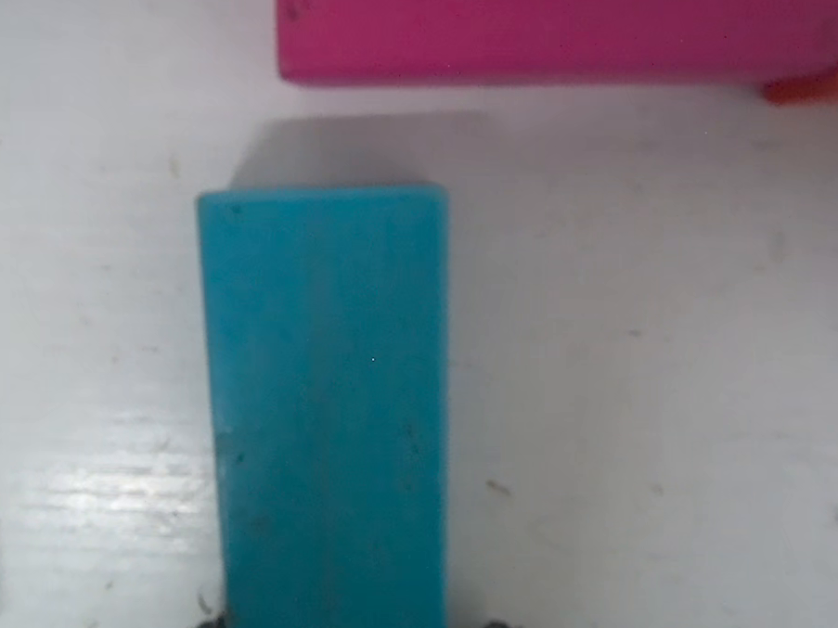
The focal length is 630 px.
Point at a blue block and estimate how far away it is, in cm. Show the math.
Location: (315, 435)
Opposite edges: (222, 524), (444, 524)
Size in pixels = 444 - 222 = 222 px
Real size ≈ 2.8 cm
Depth = focal length × real size / size in pixels = 630 × 2.8 / 222 = 7.9 cm
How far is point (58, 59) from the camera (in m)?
0.081
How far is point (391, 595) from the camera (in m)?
0.080
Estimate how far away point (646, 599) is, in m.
0.095
